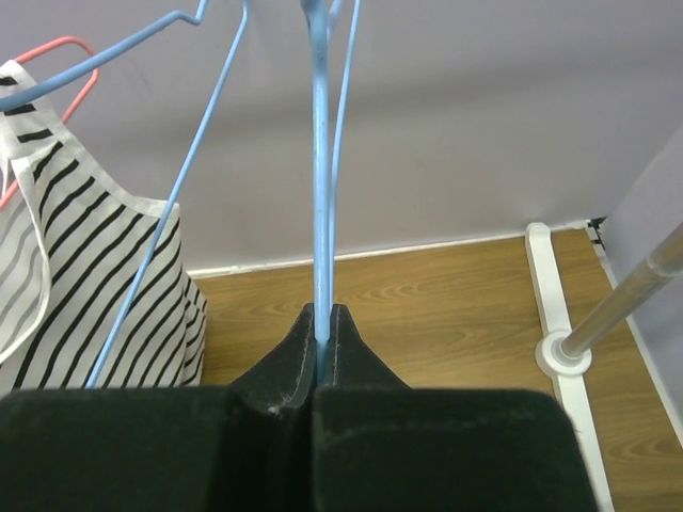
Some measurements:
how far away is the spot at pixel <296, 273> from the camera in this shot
~0.619 metres.
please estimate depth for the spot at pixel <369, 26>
~0.335 metres.
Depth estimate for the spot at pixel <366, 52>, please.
~0.355 metres.
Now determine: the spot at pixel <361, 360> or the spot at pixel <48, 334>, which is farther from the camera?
The spot at pixel <48, 334>.
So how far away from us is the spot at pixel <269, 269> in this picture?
~0.628 metres.
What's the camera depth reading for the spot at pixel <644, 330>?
~0.576 metres.
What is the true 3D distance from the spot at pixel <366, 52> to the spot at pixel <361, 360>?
~0.328 metres.
